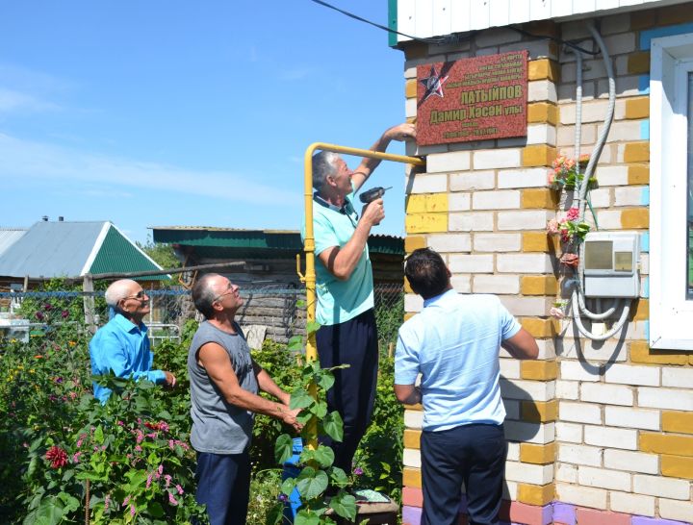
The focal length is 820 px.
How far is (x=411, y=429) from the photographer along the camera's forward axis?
4.81 meters

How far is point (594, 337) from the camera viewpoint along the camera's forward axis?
4.21m

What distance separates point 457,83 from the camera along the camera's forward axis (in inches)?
179

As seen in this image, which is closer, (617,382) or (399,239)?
(617,382)

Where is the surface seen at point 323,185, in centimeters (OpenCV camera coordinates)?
(-12, -42, 449)

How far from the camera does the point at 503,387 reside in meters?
4.45

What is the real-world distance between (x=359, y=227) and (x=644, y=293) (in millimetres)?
1467

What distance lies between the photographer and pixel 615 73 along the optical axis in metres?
4.20

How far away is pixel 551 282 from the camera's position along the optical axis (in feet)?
14.2

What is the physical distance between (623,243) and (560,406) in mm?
942

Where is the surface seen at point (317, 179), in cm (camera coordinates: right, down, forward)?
(-16, -45, 449)

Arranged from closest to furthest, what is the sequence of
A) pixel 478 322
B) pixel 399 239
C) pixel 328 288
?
pixel 478 322 → pixel 328 288 → pixel 399 239

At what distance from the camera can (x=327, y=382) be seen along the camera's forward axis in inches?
157

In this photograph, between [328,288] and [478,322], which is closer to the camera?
[478,322]

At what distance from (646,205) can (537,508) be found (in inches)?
65.4

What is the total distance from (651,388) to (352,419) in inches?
61.2

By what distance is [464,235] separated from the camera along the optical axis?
459 centimetres

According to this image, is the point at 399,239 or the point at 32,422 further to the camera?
the point at 399,239

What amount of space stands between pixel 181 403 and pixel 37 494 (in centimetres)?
163

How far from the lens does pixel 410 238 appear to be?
481 centimetres

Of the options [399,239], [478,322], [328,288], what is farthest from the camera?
[399,239]

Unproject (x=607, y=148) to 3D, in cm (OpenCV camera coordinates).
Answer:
(134, -58, 421)

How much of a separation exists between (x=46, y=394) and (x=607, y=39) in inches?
179
